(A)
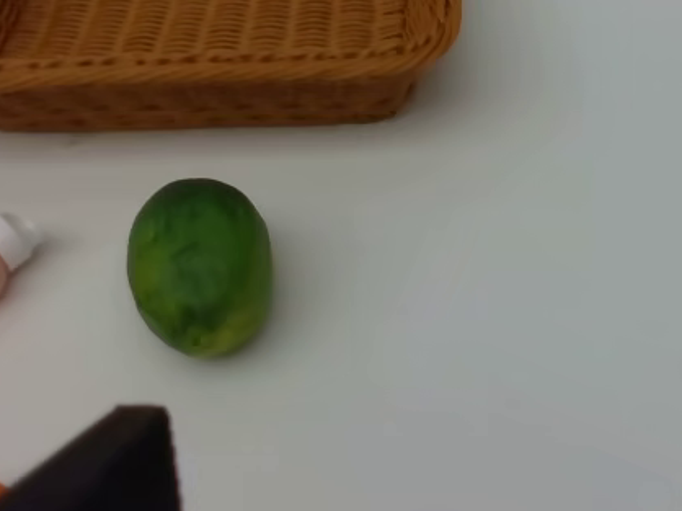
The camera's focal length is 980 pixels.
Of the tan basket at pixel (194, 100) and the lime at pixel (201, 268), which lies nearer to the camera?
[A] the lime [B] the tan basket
[A]
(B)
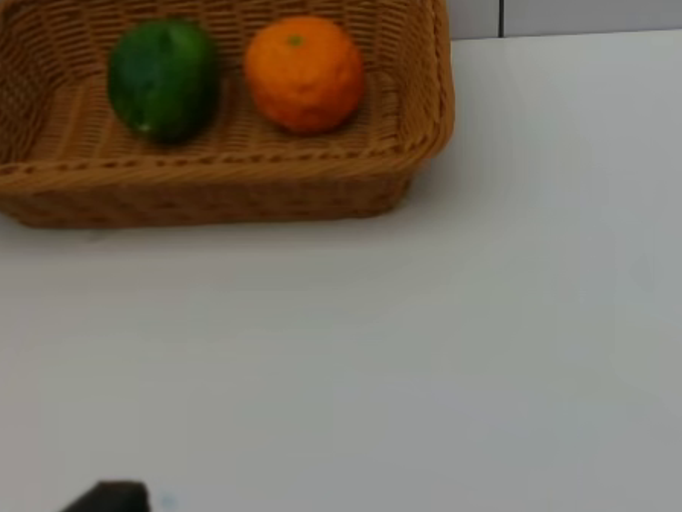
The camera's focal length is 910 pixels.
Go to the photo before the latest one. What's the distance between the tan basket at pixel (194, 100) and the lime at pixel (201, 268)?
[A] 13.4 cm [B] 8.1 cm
[A]
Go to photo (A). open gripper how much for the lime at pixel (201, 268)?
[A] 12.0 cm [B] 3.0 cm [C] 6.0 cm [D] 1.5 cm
[C]
